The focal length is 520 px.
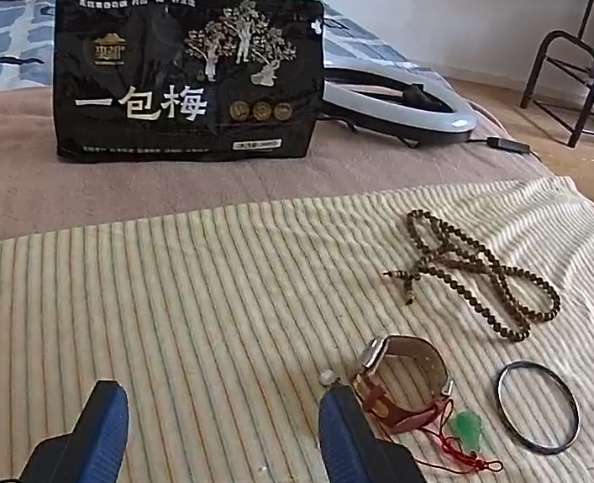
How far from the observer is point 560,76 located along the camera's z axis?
2133mm

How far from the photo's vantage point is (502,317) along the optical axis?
0.363m

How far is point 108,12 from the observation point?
0.371m

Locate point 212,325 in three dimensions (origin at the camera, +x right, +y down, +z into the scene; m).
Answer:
(-0.049, 0.049, 0.299)

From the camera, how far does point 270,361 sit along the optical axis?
11.30 inches

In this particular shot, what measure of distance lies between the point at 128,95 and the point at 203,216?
12.4 centimetres

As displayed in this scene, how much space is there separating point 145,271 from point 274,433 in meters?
0.137

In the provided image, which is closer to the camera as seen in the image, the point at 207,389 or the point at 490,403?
the point at 207,389

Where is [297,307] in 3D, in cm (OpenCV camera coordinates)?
(0.1, 4.2, 32.7)

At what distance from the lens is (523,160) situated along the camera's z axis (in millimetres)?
630

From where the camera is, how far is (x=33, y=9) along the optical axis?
0.830 metres

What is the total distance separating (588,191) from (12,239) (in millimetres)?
1648

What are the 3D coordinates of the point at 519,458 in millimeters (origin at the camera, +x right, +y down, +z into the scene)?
(136, 124, 268)

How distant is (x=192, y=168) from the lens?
439 mm

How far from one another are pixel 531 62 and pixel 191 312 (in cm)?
236.1

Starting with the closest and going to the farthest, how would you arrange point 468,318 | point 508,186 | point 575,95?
1. point 468,318
2. point 508,186
3. point 575,95

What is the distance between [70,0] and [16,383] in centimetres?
29.7

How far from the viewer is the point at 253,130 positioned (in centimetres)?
45.4

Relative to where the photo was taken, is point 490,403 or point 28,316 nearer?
point 28,316

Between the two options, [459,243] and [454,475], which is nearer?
[454,475]

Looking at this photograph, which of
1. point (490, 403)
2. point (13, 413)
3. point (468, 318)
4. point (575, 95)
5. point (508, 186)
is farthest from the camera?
point (575, 95)

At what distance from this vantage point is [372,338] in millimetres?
289

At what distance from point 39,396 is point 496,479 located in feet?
0.827
